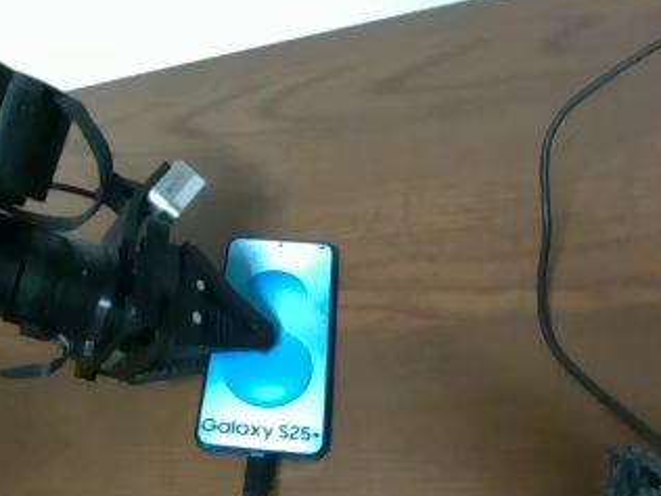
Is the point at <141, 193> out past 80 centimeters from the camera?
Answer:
No.
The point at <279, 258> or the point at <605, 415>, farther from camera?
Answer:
point at <279, 258>
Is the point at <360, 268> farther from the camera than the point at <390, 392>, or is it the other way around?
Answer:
point at <360, 268>
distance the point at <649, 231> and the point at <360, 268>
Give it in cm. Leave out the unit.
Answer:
17.4
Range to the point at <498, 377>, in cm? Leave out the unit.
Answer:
39.1
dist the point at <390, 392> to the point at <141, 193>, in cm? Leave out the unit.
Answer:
18.8
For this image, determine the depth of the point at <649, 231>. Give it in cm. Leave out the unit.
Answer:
43.2
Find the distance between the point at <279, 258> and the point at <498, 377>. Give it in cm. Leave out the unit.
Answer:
16.6
